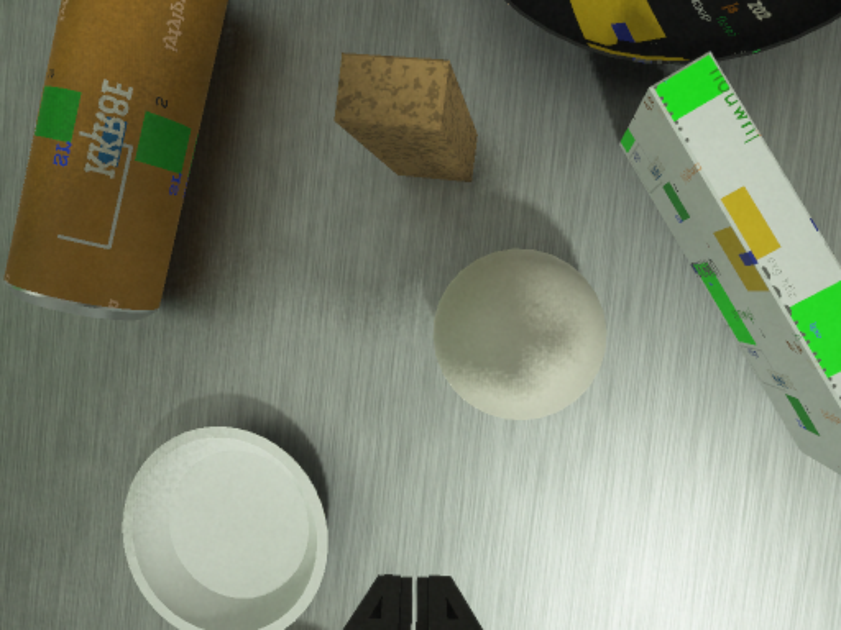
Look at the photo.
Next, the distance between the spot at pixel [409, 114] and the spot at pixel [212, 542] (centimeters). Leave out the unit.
19.2
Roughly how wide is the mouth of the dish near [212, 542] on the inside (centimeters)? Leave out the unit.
7.6
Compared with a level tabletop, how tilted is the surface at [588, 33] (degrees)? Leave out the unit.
49
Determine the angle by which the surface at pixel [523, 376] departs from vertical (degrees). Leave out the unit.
67
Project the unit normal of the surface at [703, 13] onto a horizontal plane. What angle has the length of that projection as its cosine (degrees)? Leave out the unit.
52
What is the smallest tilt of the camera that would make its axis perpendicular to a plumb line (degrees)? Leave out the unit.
80
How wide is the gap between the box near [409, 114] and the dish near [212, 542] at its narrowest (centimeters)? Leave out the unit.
11.1
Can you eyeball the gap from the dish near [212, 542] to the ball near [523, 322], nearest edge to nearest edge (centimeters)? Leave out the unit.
6.7
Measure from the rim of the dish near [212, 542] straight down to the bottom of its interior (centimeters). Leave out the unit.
1.3
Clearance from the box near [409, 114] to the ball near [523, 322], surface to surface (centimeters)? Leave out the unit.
3.0
